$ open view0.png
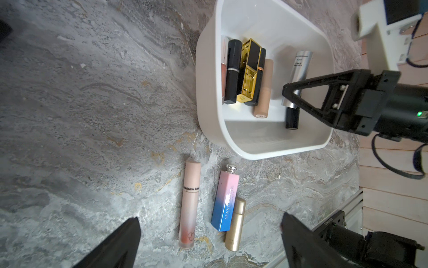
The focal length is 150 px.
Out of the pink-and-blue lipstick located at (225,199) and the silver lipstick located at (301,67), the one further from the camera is the silver lipstick.
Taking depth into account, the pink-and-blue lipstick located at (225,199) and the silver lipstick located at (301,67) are 9 inches apart.
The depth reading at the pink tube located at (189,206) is 7 inches.
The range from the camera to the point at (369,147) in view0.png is 21 inches.
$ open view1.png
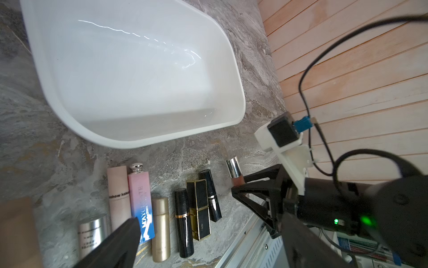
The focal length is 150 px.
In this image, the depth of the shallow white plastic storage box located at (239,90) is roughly 10 inches.
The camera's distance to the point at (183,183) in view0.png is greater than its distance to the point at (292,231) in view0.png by 4 inches.
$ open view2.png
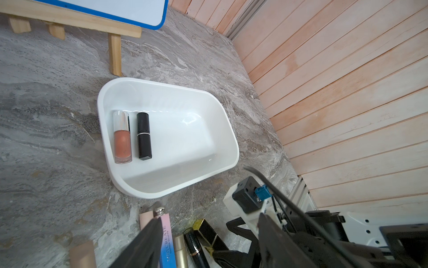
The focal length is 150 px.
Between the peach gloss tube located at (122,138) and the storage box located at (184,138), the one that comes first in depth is the peach gloss tube.
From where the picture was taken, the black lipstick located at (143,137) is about 9 inches away.
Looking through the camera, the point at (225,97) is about 19 inches away.
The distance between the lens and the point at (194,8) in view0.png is 7 inches.
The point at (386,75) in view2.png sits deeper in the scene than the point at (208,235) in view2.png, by 9 inches.
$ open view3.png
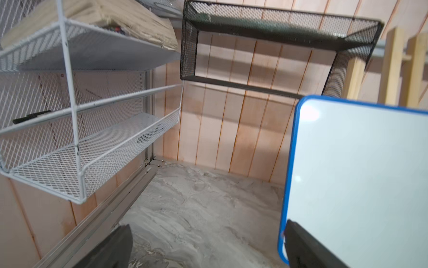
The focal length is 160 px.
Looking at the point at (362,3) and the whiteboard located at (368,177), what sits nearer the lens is the whiteboard located at (368,177).
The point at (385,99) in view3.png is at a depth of 9 inches.
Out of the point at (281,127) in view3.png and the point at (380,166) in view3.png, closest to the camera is the point at (380,166) in view3.png.
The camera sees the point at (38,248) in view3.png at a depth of 10 inches.
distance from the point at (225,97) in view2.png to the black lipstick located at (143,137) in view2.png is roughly 13 inches
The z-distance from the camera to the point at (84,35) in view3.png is 6 inches.
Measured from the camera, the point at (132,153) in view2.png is 9 inches away.
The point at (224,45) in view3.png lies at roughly 19 inches from the camera.
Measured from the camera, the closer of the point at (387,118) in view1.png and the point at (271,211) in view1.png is the point at (271,211) in view1.png.
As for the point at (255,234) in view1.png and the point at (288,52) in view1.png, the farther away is the point at (288,52) in view1.png.
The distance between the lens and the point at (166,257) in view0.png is 7 inches.
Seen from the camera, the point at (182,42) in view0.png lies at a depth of 7 inches.
